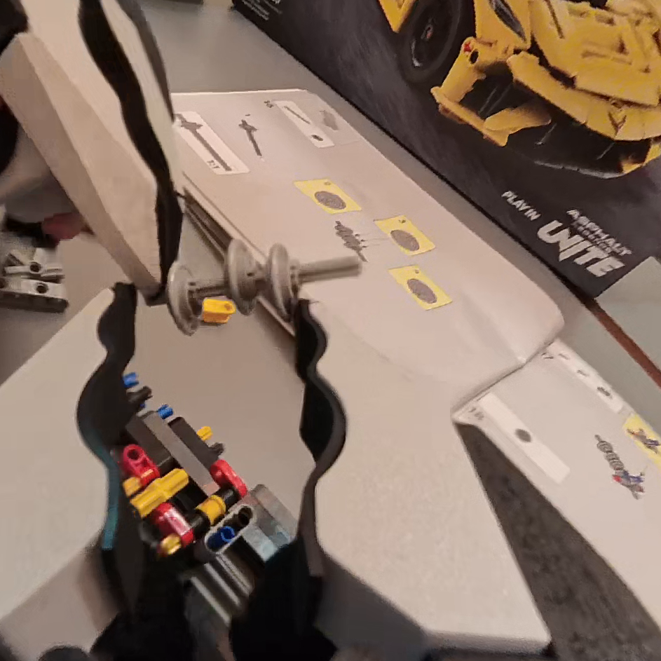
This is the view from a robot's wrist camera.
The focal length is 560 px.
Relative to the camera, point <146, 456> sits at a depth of 19.0 cm.
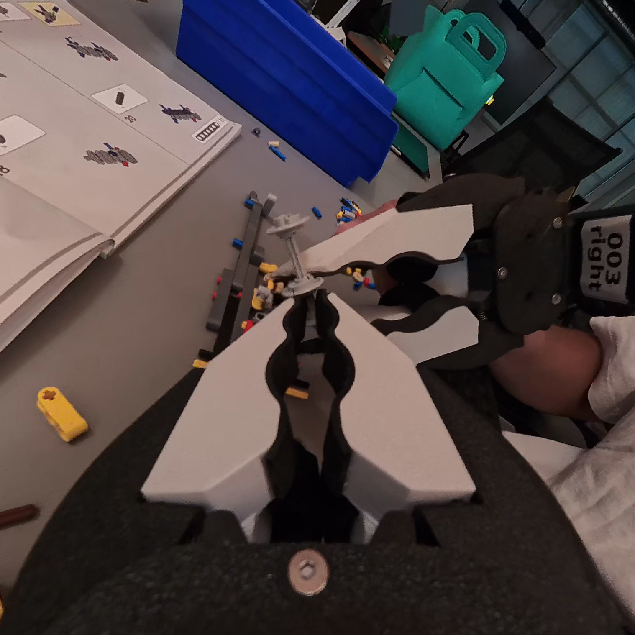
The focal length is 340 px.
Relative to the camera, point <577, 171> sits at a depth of 104.4 cm.
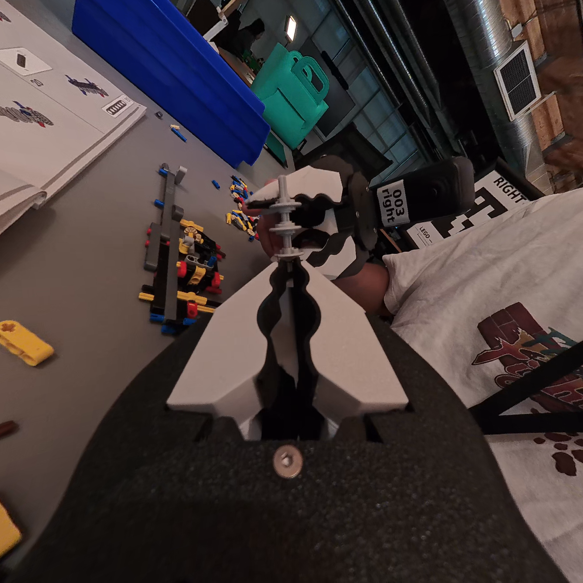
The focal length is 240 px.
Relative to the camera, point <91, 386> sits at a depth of 12.7 cm.
